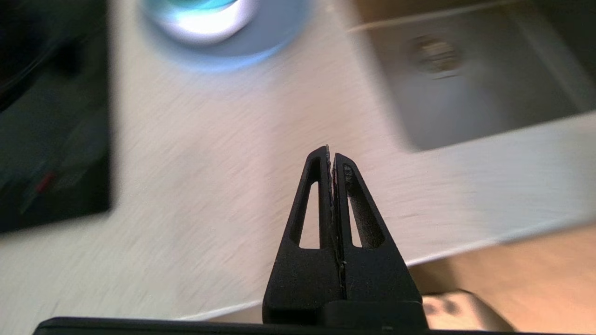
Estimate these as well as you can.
- the dishes at column 218, row 28 depth (from camera): 0.340 m
- point-to-point distance the dishes at column 218, row 28–the point at column 381, row 171: 0.239 m
- the point at column 381, row 171 depth: 0.308 m
- farther of the point at column 26, row 32 and the point at column 281, row 144: The point at column 26, row 32
